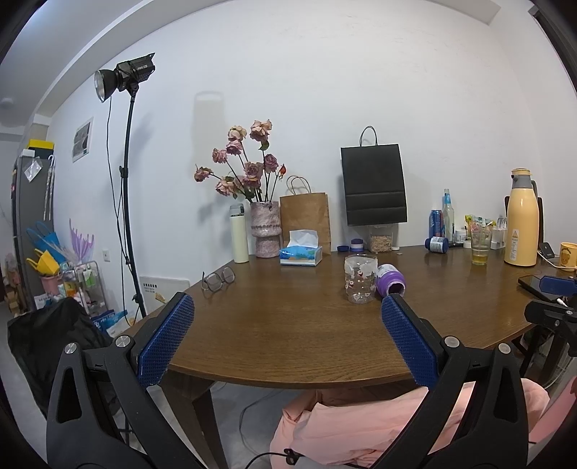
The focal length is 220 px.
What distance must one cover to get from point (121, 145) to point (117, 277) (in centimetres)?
94.8

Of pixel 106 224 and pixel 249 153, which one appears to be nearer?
pixel 249 153

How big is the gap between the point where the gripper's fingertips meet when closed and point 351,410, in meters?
0.247

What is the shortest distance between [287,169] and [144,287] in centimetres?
117.2

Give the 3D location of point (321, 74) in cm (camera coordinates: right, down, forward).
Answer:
(17.7, -80.0, 93.5)

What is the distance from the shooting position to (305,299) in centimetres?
48.8

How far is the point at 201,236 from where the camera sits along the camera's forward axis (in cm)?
111.4

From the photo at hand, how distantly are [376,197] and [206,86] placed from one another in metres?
1.097

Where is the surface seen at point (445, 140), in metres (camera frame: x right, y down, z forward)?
(0.822, -0.465, 0.871)

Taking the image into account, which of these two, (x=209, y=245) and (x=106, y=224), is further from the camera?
(x=106, y=224)

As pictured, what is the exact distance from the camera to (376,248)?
2.918 ft

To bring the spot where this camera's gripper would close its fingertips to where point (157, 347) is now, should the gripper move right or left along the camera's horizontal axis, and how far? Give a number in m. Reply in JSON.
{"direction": "left", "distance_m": 0.051}

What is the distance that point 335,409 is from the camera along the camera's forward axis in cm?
23.4

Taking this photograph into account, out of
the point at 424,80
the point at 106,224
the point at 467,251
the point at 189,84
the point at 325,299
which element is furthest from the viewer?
the point at 106,224

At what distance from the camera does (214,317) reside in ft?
1.349

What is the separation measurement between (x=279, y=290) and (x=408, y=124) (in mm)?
984

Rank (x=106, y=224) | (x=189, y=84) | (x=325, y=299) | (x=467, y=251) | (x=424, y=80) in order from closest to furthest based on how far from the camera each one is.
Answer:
1. (x=325, y=299)
2. (x=467, y=251)
3. (x=424, y=80)
4. (x=189, y=84)
5. (x=106, y=224)

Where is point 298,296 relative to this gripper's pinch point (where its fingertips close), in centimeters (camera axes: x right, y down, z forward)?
(2.7, 12.4, 38.0)

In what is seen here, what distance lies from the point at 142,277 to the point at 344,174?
52.75 inches

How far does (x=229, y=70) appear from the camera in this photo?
3.279 ft

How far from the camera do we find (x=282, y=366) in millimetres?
262

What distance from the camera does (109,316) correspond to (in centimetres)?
120.7

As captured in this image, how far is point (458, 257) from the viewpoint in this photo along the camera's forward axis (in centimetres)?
65.1

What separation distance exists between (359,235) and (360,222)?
148 mm

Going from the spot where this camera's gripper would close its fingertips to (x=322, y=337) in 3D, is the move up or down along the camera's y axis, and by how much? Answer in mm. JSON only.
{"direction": "down", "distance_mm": 139}

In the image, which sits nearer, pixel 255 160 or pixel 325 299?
pixel 325 299

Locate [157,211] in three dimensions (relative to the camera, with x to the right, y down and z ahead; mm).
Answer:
(-767, -107, 1142)
